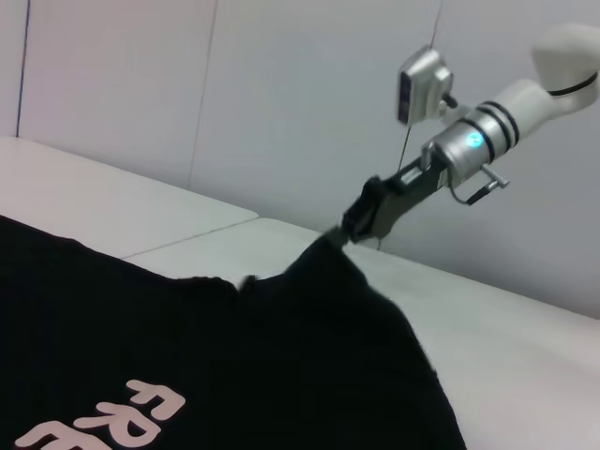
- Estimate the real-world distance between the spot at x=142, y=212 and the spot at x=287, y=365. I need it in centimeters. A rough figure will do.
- roughly 42cm
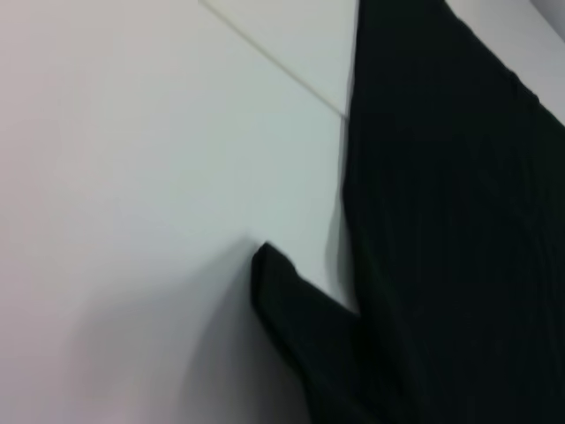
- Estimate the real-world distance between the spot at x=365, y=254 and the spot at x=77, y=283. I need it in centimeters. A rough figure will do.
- roughly 17cm
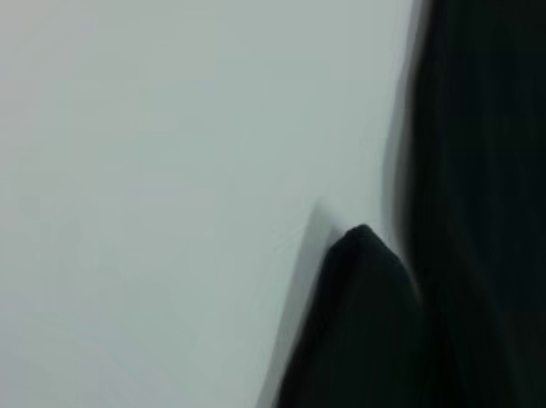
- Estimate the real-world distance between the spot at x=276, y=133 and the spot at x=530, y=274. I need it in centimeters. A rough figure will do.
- roughly 11cm
